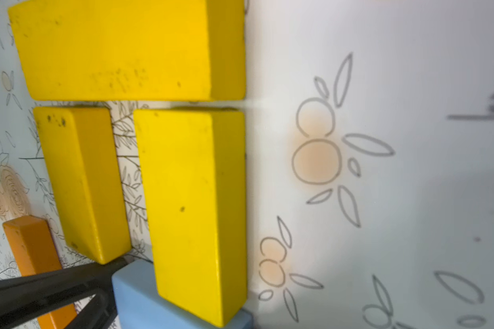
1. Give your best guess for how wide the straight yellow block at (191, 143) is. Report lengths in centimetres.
about 3.1 centimetres
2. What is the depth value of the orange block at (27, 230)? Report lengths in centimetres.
about 15.7 centimetres
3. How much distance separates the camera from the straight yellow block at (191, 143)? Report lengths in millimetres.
about 68 millimetres
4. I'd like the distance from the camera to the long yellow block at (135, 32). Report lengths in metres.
about 0.069 metres
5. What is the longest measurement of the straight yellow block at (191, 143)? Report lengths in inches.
about 2.4 inches
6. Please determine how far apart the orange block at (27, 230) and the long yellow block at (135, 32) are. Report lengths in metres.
about 0.148 metres
